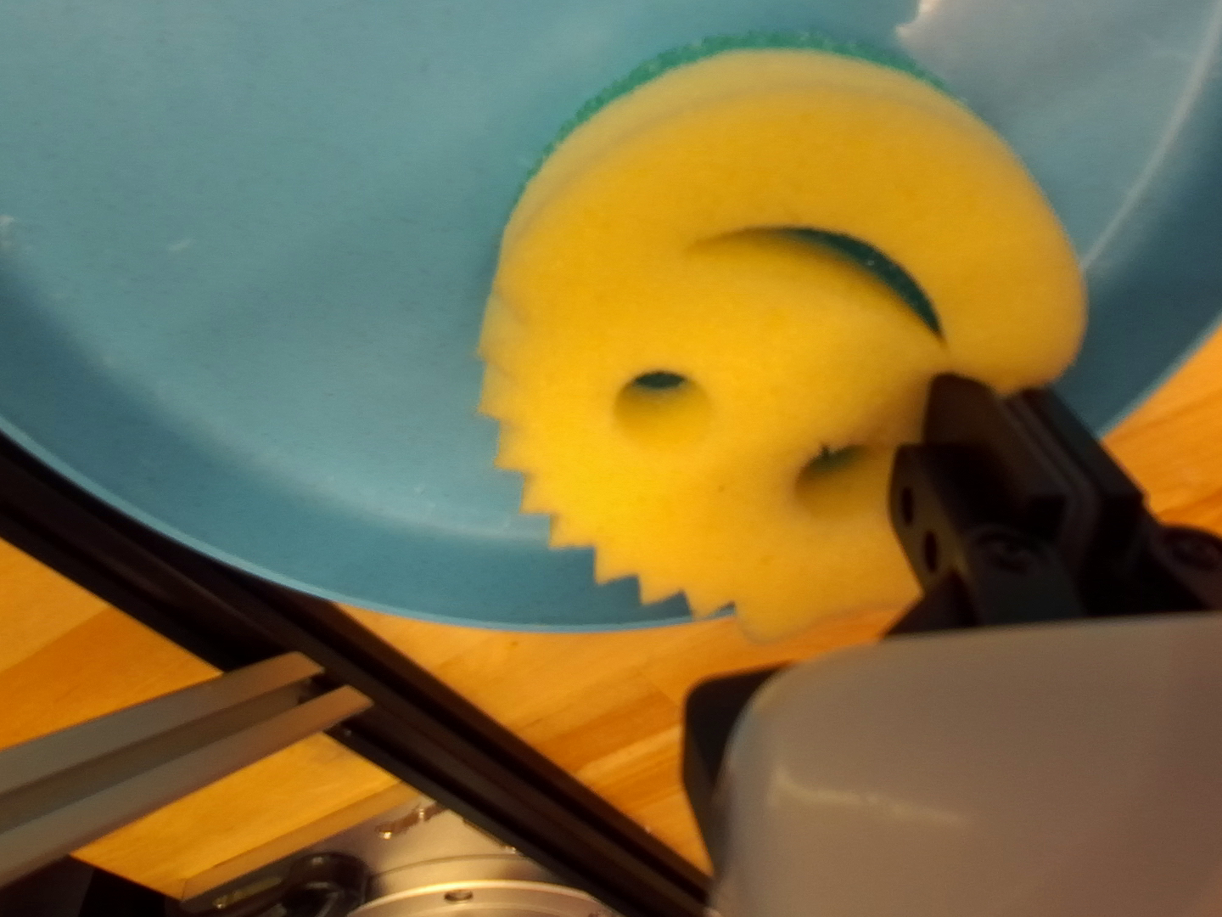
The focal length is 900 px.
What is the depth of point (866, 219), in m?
0.132
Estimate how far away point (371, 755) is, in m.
0.244
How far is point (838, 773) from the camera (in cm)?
6.8
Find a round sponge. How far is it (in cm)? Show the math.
Position in the image: (764, 332)
Endpoints: (597, 575), (925, 83)
Size in the image = √((925 − 597)² + (575 − 83)²) = 591 px
Real size ≈ 10.1 cm
Depth = focal length × real size ÷ size in the image = 900 × 10.1 ÷ 591 = 15.4 cm
